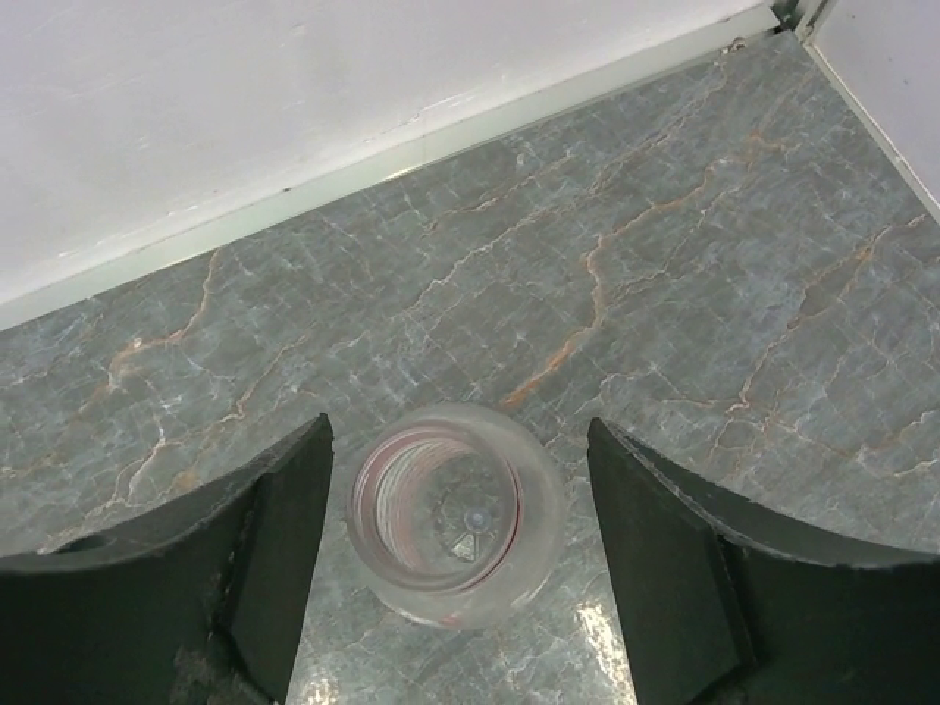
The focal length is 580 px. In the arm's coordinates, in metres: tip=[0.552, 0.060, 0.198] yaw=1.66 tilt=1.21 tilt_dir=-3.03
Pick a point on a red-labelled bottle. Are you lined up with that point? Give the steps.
Red-labelled bottle: pixel (454, 514)
Where the gripper would land if lowered vertically: (483, 499)
Error right in the image ≈ -0.016 m
Error up in the image ≈ -0.009 m
Image right, in the arm's axes = (cos(yaw), sin(yaw)) = (cos(1.66), sin(1.66)) = (-0.089, 0.996)
Image up, in the arm's axes = (-sin(yaw), cos(yaw)) = (-0.996, -0.089)
Move = error right * image right + error up * image up = -0.016 * (-0.089, 0.996) + (-0.009) * (-0.996, -0.089) = (0.010, -0.015) m
New position = tip + move = (0.552, 0.060) + (0.010, -0.015) = (0.562, 0.045) m
Length of the move = sqrt(0.010^2 + (-0.015)^2) = 0.018 m
Lined up (within 0.02 m)? 0.018 < 0.02, so yes
